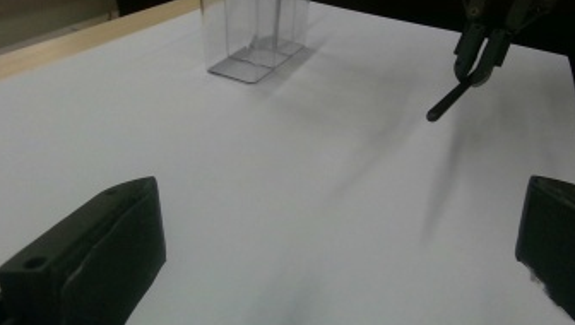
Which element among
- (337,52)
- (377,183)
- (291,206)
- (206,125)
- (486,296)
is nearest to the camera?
(486,296)

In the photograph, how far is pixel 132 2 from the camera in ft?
4.239

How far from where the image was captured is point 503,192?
0.877ft

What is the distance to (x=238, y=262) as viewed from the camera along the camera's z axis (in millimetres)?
207

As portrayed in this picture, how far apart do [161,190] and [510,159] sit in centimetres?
27.4

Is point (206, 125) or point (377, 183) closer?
point (377, 183)

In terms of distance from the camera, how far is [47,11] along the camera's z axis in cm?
147.1

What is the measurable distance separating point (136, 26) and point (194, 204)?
39.0 centimetres

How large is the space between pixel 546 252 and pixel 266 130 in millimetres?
246

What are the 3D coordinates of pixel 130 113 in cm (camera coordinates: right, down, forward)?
(-13.1, -4.1, 31.8)

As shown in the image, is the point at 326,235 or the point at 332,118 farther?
the point at 332,118

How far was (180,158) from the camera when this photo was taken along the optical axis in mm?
276

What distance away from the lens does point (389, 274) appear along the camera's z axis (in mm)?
206

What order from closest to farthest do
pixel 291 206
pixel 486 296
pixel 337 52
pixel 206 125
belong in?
pixel 486 296 → pixel 291 206 → pixel 206 125 → pixel 337 52

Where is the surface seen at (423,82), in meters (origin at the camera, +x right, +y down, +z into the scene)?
(0.150, -0.087, 0.402)

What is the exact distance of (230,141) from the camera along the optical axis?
297 mm

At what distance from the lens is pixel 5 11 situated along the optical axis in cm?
134.8

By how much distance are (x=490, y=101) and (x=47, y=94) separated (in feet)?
1.391

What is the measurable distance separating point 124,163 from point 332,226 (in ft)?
0.505

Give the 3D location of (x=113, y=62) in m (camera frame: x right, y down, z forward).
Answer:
(-0.179, -0.103, 0.391)

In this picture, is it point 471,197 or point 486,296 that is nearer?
point 486,296

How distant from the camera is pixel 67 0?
5.013 feet

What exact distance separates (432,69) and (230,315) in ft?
1.203
